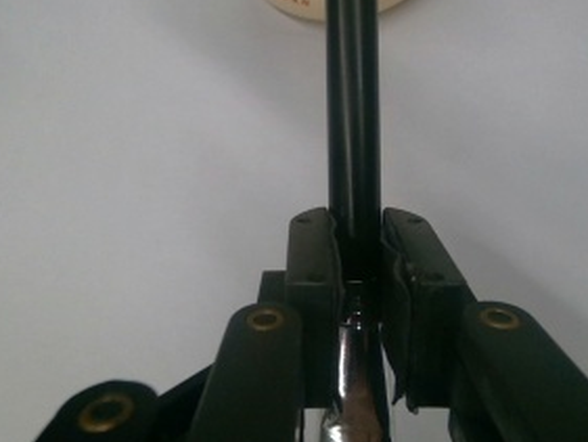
So how far away from us is the thin black rod at pixel [352, 93] in this picture, in centimeters? Return JSON.
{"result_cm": 9}
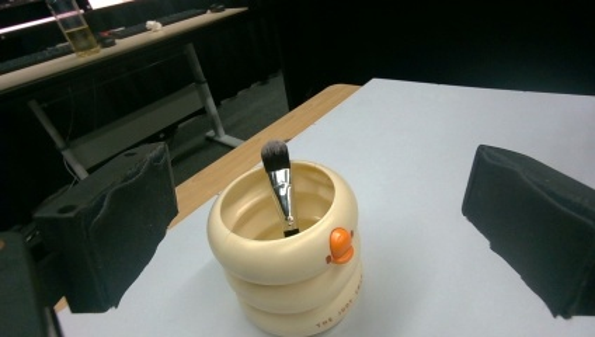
So how far away from us is the small orange beak-shaped knob at pixel [340, 246] in this picture, in centimeters? Return JSON.
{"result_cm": 17}
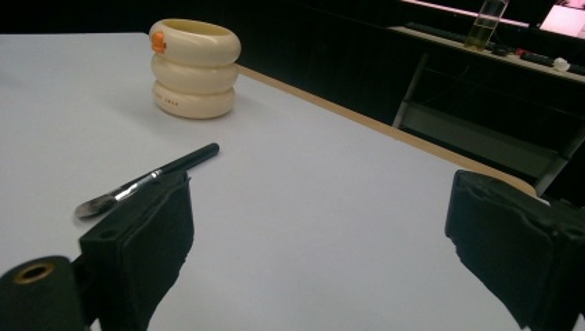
So how far away from us is the bottle at pixel [487, 21] in this picture, in centimeters? Return JSON.
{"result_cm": 108}
